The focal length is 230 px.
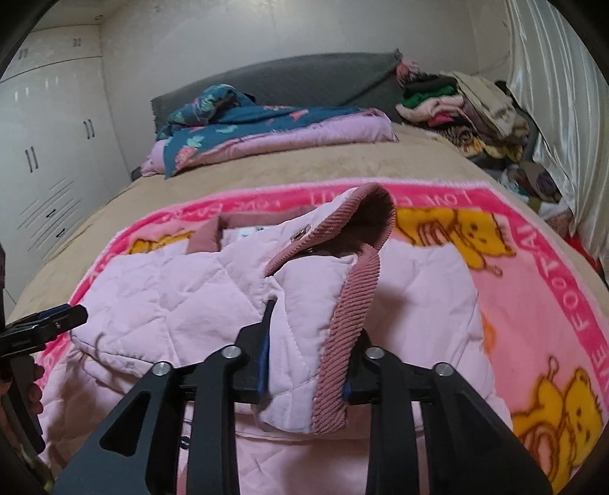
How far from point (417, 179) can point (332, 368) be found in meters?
0.630

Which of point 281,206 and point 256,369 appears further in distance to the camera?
point 281,206

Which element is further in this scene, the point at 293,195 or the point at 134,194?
the point at 134,194

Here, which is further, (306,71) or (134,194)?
(306,71)

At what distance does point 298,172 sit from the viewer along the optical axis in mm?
726

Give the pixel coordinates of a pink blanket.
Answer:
(541, 289)

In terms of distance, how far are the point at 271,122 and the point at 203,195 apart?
61.5 cm

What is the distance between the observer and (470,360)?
138mm

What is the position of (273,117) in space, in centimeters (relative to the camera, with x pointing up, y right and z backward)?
(71.1, -15.9, -110.4)

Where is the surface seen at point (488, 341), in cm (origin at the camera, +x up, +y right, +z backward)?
(-10.0, 20.4, -18.1)

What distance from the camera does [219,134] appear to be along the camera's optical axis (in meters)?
1.029

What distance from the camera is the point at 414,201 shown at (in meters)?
0.446

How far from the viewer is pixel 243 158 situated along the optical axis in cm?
102.8

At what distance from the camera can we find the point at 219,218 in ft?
1.325

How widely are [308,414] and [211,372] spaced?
34mm

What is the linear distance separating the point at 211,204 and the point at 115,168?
2415 millimetres

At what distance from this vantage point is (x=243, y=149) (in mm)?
994

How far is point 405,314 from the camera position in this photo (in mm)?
181
